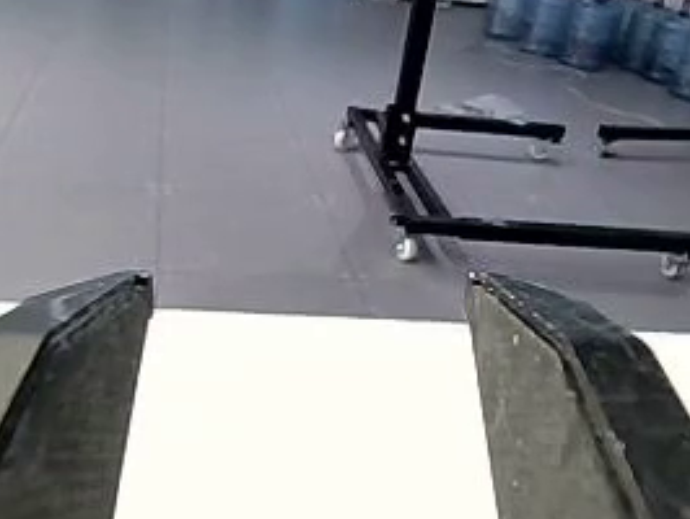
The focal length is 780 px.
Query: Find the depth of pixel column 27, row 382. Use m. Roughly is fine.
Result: About 0.07 metres
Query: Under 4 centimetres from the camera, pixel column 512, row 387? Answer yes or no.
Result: No
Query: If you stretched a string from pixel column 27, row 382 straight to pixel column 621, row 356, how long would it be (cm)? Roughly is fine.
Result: About 5 centimetres
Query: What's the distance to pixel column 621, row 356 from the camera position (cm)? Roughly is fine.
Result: About 7 centimetres
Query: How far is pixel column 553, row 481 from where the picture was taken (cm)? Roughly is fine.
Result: About 7 centimetres
